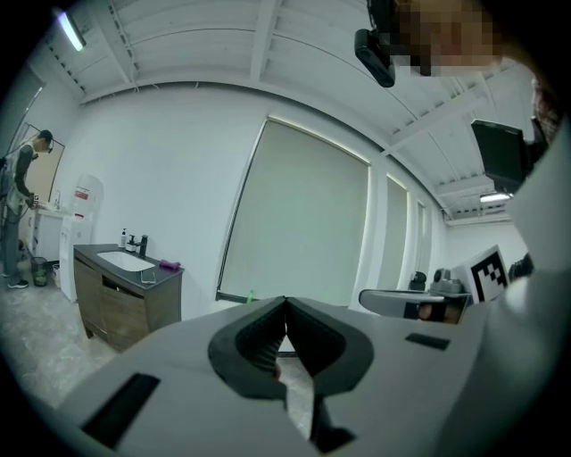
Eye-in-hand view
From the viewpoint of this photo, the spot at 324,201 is 150.9 centimeters away.
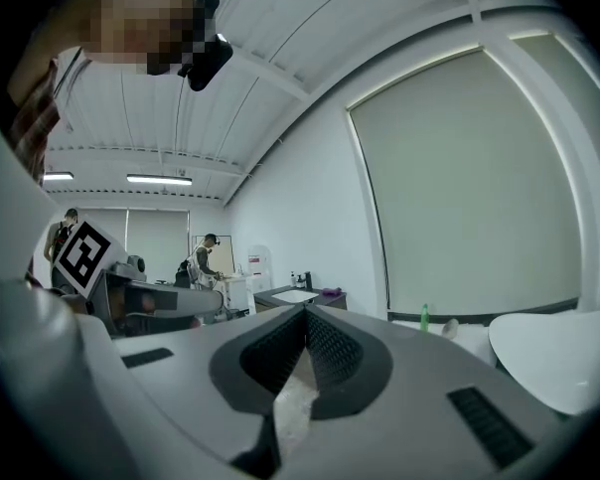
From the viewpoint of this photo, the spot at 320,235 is 143.5 centimeters away.
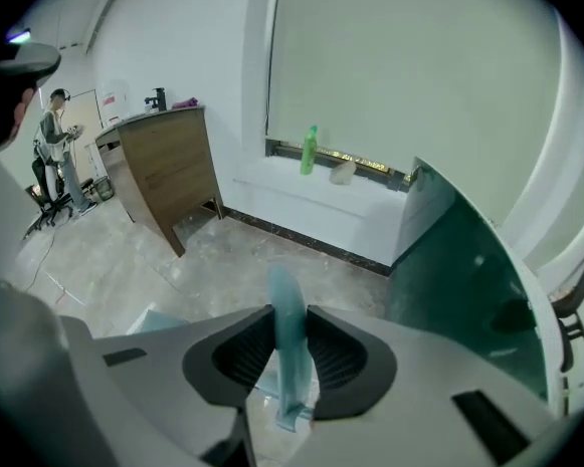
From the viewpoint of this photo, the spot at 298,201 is 80.8 centimeters away.
